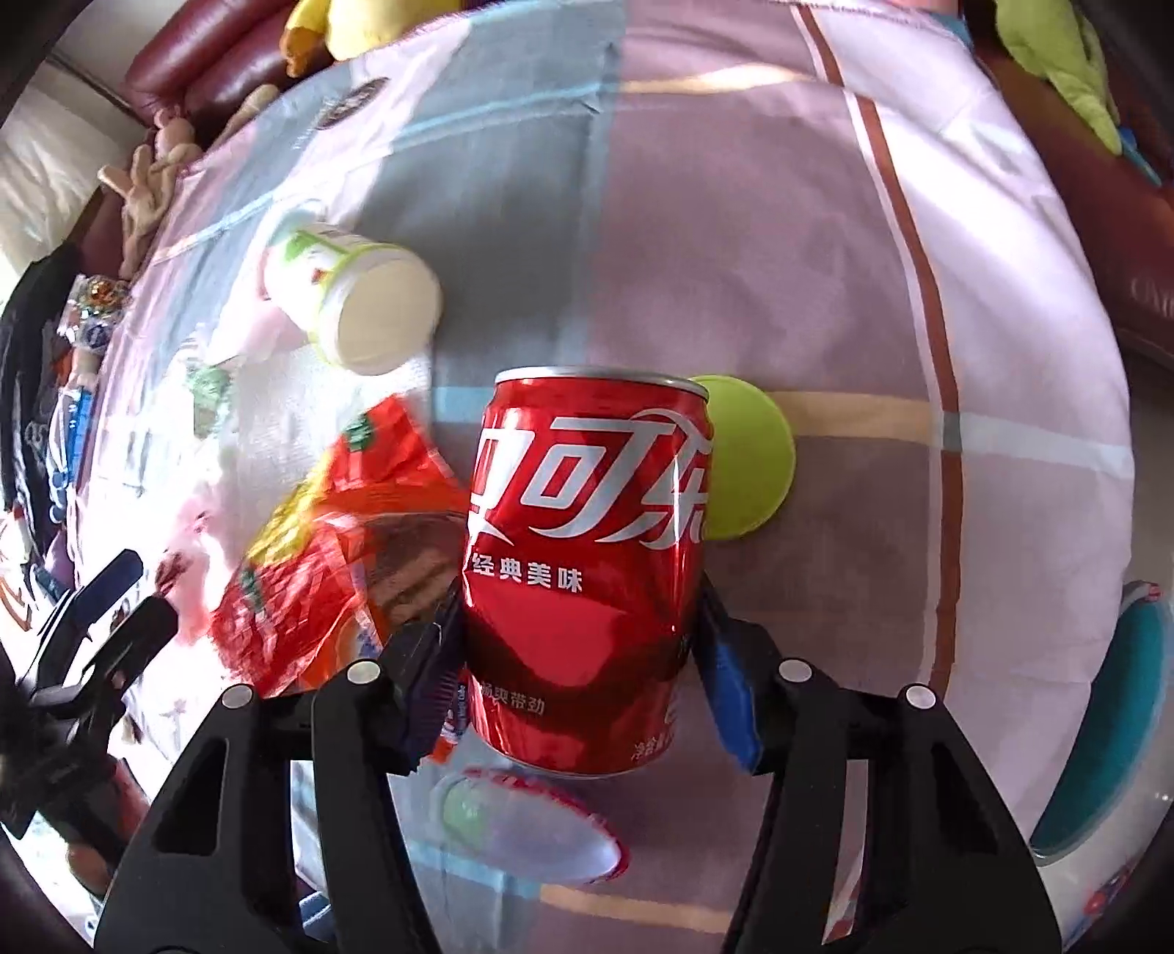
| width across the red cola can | 5 cm |
